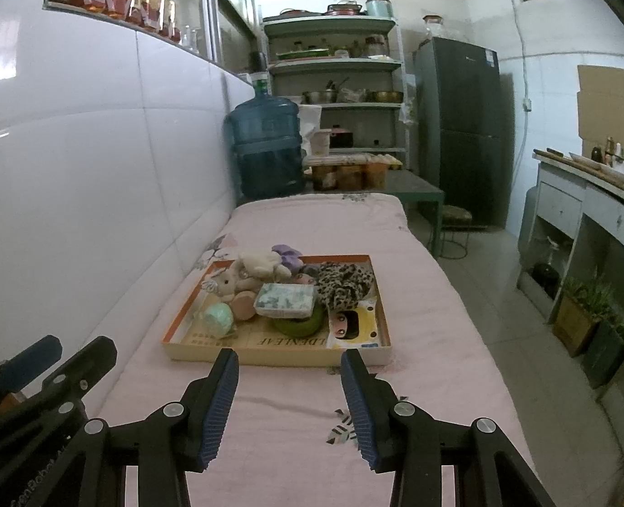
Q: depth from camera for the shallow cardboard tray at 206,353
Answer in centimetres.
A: 32.5 cm.
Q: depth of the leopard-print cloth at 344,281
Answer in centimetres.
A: 40.3 cm.
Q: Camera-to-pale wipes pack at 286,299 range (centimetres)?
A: 37.5 cm.
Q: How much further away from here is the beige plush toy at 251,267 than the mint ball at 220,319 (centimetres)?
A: 5.6 cm.
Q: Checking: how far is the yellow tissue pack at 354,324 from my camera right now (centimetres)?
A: 36.6 cm.
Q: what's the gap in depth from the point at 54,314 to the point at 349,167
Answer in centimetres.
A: 80.5 cm.
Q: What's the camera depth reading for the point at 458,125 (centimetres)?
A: 165.8 cm.
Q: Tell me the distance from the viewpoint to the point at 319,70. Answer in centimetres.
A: 186.2 cm.
